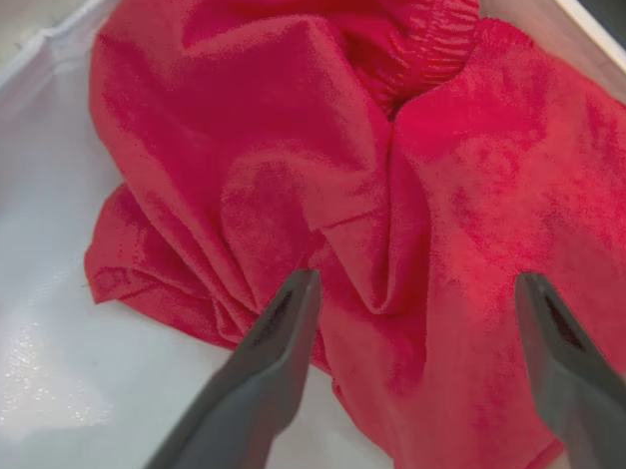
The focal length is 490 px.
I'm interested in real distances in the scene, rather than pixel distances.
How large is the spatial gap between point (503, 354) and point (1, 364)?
0.177m

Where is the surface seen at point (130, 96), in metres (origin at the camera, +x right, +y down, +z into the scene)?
(-0.055, -0.042, 0.164)

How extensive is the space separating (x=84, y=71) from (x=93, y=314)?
86 mm

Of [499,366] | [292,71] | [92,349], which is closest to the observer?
[499,366]

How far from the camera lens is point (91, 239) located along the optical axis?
200mm

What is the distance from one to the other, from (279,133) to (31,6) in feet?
0.243

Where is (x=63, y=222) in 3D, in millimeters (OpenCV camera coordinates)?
(-89, -4, 194)

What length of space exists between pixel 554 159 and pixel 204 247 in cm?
11.3

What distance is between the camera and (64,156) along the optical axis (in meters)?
0.185

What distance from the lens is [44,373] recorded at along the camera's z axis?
0.634 feet

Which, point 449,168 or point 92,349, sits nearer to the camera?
point 449,168

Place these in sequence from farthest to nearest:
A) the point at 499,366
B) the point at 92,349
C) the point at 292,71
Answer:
the point at 92,349, the point at 292,71, the point at 499,366

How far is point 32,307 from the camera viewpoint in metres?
0.197

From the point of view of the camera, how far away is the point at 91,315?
0.644ft

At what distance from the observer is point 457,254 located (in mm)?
131

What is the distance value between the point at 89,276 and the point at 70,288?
0.47 inches

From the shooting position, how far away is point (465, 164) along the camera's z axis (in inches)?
5.32

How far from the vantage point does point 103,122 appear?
0.166m

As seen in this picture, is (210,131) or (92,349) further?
(92,349)

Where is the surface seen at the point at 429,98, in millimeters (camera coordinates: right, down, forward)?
(36, -42, 150)

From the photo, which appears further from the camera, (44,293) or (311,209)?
(44,293)

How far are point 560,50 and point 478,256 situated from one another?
8.5 centimetres

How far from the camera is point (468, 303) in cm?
12.8
